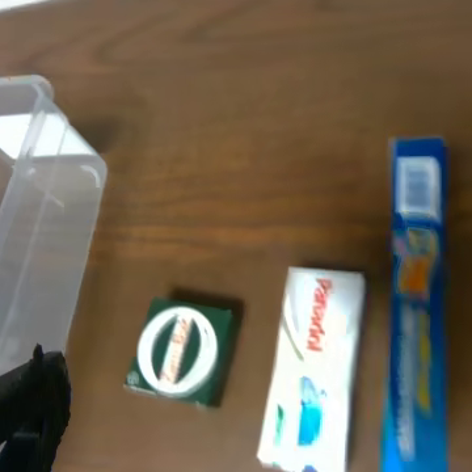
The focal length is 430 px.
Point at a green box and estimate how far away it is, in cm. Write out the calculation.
Pixel: (185, 341)
Edge pixels: (172, 398), (191, 303)
Span in pixels = sqrt((191 - 172)^2 + (398 - 303)^2) = 97 px
Real span ≈ 6.2 cm
Depth = focal length * real span / span in pixels = 430 * 6.2 / 97 = 27.5 cm
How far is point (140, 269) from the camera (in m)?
0.341
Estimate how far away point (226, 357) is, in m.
0.291
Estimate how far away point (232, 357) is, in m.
0.299
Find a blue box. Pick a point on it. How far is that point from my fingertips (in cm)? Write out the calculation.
Where the fingertips would meet: pixel (278, 390), depth ≈ 9.5 cm
Blue box: pixel (416, 446), depth ≈ 16.7 cm
Ahead = object depth - fingertip depth = 16.7 - 9.5 = 7.2 cm
Right of the fingertips ≈ 5.4 cm
Down from the fingertips ≈ 4.9 cm
Straight-line distance = sqrt(ahead^2 + right^2 + down^2) = sqrt(7.2^2 + 5.4^2 + 4.9^2) = 10.2 cm
